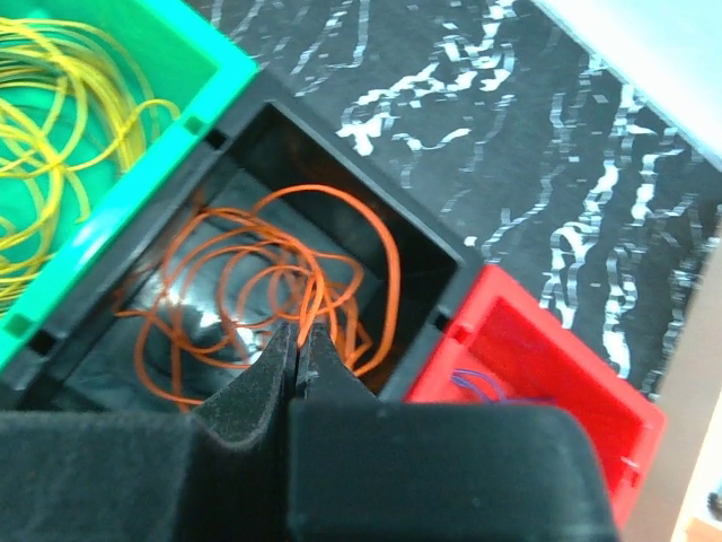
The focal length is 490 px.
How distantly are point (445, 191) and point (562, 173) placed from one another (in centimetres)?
9.2

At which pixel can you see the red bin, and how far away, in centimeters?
(547, 372), 24.6 centimeters

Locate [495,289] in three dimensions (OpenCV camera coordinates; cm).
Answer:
(5.6, 0.8, 20.8)

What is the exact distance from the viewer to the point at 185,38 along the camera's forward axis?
0.176 metres

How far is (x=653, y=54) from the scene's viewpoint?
0.360 meters

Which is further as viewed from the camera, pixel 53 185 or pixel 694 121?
pixel 694 121

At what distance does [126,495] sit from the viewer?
0.095 ft

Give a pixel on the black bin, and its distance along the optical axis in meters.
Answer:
(411, 243), 0.216 meters

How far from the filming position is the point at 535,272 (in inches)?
12.51

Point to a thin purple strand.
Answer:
(495, 390)

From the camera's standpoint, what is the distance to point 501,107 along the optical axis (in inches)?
12.75

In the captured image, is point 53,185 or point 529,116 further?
point 529,116

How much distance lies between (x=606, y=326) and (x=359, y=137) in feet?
0.674

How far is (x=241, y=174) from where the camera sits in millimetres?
250

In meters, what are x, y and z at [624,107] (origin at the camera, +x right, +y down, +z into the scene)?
(0.188, -0.117, 0.364)

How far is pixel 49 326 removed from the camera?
147mm

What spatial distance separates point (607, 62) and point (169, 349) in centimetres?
35.4

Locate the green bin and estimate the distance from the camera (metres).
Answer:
(220,79), 0.177 metres

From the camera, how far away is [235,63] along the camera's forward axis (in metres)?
0.179

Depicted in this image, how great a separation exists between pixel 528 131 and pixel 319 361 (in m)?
0.278

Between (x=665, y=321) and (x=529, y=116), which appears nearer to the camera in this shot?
(x=529, y=116)
